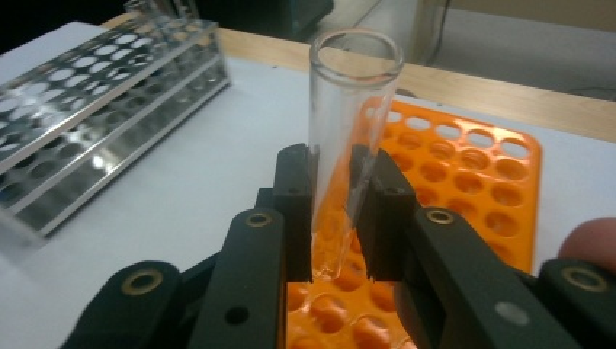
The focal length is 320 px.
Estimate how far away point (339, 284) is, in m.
0.164
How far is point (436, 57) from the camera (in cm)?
163.0
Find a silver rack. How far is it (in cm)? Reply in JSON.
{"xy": [90, 108], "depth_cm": 24.2}
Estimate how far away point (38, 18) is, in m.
0.727
